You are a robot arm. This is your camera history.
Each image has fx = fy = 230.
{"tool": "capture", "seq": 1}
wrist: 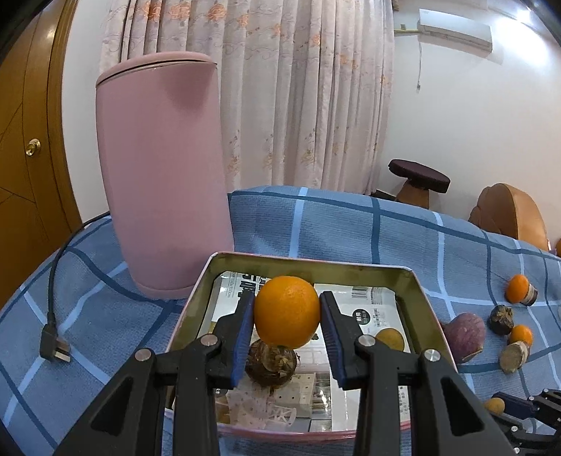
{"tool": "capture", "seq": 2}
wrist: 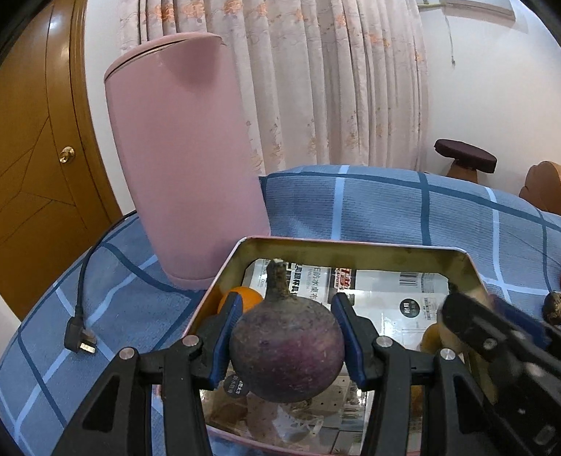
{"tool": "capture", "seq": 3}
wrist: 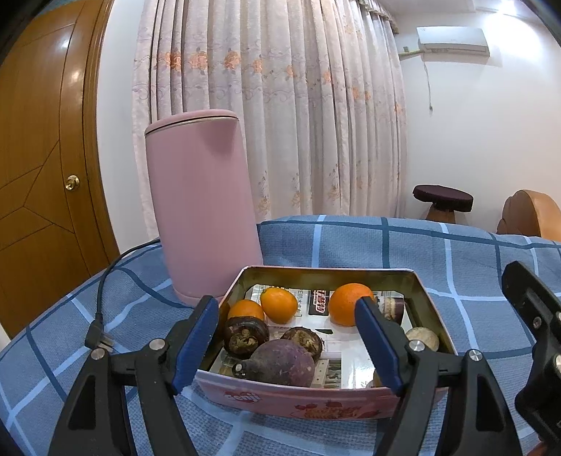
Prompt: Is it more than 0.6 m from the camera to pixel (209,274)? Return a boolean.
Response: False

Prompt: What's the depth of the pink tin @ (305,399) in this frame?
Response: Approx. 0.111 m

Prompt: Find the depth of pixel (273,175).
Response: Approx. 1.162 m

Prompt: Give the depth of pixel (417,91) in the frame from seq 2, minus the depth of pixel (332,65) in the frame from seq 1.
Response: 0.367 m

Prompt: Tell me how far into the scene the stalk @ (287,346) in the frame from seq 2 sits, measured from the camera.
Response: Approx. 0.069 m

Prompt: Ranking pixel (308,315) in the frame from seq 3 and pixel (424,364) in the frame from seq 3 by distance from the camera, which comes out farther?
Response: Pixel (308,315) in the frame from seq 3

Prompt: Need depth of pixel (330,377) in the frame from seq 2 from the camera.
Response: Approx. 0.071 m

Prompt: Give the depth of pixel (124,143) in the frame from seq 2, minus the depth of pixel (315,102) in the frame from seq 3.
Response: -1.052 m

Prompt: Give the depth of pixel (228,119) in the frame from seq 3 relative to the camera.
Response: Approx. 0.220 m

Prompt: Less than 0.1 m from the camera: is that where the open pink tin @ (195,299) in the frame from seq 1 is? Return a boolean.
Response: False

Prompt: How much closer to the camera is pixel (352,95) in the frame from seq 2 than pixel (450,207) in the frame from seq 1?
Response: 0.970 m

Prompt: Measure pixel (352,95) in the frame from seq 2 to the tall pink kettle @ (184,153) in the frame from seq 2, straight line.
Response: Approx. 1.203 m

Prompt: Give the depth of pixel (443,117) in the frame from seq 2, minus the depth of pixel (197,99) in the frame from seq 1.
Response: 1.524 m

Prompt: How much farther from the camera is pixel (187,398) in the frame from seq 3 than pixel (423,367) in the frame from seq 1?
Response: 0.082 m

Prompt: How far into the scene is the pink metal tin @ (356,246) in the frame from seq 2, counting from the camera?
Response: Approx. 0.174 m

